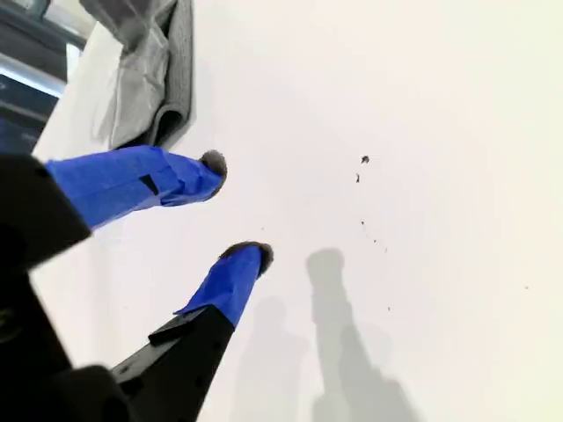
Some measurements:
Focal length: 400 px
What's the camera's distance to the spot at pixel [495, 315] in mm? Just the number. 117
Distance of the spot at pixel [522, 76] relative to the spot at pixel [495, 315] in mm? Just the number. 79
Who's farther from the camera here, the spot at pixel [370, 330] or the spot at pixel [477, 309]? spot at pixel [370, 330]
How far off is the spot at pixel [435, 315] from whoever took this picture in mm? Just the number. 129
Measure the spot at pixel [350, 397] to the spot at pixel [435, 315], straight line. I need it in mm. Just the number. 42
